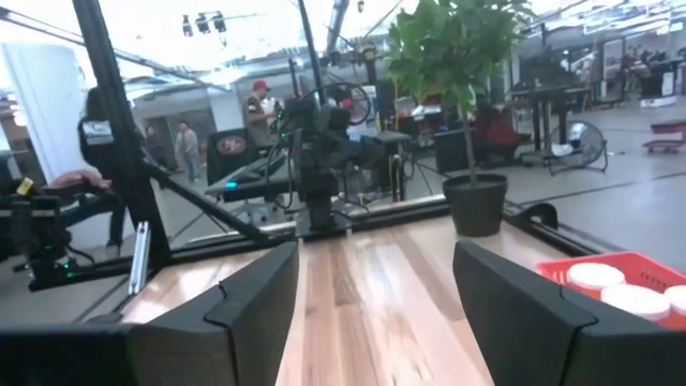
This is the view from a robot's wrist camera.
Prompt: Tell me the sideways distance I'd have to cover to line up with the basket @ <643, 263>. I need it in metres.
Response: Right: 0.317 metres.

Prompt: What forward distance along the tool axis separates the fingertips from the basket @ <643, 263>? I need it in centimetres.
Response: About 23.4 centimetres.

